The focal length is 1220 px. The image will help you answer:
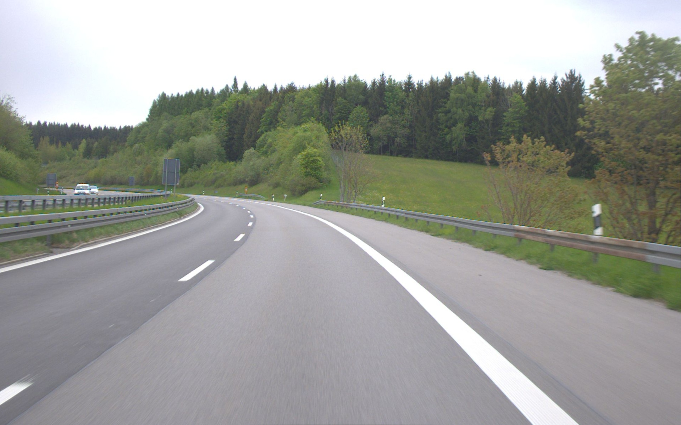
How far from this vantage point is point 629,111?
4355 centimetres

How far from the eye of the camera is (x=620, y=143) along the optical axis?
39773mm

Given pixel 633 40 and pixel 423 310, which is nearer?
pixel 423 310

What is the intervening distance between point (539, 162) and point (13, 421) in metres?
58.2

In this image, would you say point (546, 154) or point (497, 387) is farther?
point (546, 154)

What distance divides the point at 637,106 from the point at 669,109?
100 cm

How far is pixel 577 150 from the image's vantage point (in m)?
65.4

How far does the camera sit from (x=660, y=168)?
43.5m

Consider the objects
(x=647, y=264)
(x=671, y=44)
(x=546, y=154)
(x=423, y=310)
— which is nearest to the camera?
(x=423, y=310)

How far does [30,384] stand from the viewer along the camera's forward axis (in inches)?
372

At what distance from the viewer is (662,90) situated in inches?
1718

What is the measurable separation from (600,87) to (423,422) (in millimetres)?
36451

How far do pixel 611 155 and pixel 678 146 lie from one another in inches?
129

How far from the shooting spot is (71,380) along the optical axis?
9.74 m

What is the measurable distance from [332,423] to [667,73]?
3584cm

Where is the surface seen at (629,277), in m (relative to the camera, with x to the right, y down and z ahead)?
(4.72, 1.13, 19.70)

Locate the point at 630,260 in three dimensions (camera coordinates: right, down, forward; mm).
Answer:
(5208, 921, 21694)

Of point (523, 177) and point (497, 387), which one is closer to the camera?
point (497, 387)

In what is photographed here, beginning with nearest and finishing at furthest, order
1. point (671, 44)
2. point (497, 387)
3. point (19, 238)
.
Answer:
point (497, 387) < point (19, 238) < point (671, 44)

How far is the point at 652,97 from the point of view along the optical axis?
1558 inches

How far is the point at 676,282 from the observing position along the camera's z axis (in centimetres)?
1744

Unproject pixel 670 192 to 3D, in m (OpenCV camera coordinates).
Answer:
(11.21, -0.53, 40.97)

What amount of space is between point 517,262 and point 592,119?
1781 centimetres
